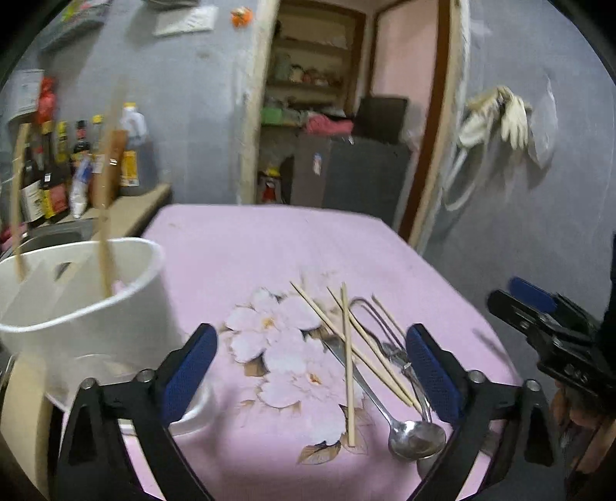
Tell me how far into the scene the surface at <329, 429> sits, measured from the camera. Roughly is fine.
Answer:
0.14 meters
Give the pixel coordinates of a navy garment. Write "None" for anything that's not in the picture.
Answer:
None
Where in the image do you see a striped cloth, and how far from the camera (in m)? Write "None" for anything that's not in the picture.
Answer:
None
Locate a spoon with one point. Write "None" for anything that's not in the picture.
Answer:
<414, 437>
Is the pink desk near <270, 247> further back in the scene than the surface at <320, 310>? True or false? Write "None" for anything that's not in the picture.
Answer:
true
